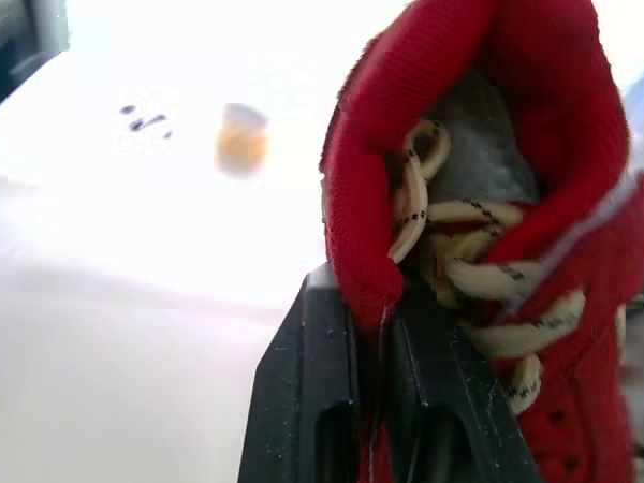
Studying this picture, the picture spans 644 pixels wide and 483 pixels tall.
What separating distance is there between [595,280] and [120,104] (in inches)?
22.28

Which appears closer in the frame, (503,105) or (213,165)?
(503,105)

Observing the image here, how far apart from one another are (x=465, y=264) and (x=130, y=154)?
1.504 feet

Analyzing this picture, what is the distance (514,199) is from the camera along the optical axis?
3.09 inches

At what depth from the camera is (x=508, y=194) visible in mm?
79

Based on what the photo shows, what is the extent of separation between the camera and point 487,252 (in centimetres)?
7.4

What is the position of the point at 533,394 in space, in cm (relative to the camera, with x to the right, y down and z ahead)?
(3.8, 2.7, 7.6)

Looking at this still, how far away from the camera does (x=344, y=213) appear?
0.069 meters

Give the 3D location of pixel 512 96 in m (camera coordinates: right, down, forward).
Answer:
(0.034, -0.026, 0.076)

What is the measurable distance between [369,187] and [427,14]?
2.7 centimetres

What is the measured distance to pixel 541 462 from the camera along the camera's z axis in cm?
8.7

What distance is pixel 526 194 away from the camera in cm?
7.8

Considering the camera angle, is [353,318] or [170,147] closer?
[353,318]

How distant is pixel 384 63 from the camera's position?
64 mm

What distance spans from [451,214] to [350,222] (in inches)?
0.81

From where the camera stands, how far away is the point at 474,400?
0.059 m

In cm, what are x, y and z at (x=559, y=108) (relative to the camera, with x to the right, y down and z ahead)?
(4.0, -2.2, 7.0)

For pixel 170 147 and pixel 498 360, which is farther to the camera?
pixel 170 147

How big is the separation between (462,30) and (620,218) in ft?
0.126

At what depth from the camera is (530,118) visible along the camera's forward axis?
0.248ft
